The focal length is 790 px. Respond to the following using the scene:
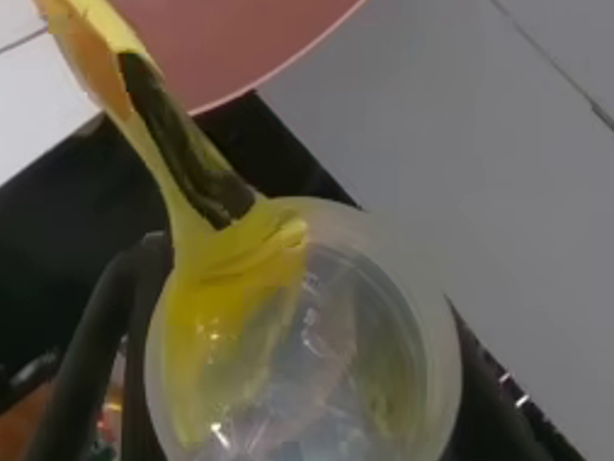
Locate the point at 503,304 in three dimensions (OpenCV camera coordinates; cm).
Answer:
(14.8, 5.8, 63.0)

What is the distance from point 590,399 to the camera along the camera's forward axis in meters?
0.607

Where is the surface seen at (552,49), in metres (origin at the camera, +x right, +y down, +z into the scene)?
(0.115, -0.085, 0.406)

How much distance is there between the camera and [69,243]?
3.146 ft

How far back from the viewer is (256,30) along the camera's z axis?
0.862ft

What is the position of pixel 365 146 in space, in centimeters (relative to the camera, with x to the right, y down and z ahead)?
(4.4, -6.6, 66.0)

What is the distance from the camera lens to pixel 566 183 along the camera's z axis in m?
0.468

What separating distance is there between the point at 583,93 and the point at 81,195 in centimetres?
69.4

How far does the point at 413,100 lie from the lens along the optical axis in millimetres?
549

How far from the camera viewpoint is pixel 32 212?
3.088 ft

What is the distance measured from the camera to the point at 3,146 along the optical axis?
0.329 m

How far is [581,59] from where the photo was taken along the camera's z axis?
395mm

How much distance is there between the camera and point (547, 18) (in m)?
0.395
